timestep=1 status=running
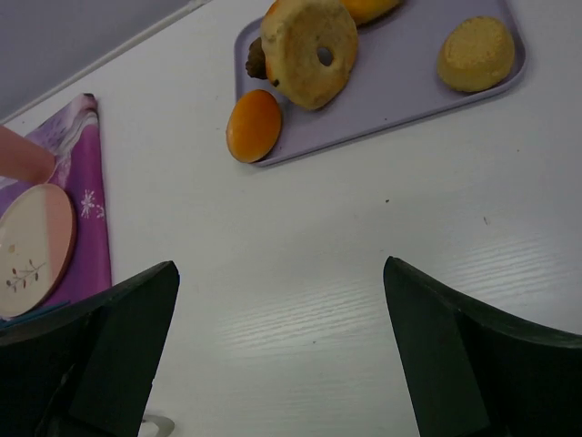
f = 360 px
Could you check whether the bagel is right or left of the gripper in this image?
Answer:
right
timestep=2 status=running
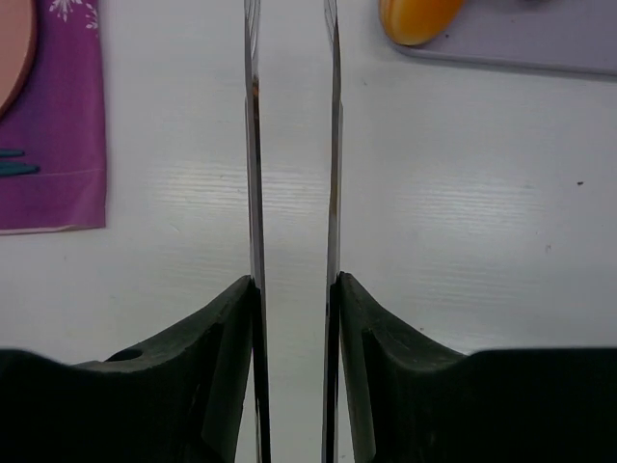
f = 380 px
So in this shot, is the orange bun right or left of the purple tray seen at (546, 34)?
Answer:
left
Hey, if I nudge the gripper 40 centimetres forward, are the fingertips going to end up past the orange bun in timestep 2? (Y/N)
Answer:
Y
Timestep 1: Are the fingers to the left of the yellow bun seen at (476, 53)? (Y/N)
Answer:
Y
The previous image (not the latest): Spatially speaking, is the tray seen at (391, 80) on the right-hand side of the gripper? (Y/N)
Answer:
Y
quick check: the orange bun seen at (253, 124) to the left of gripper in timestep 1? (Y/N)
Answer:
Y
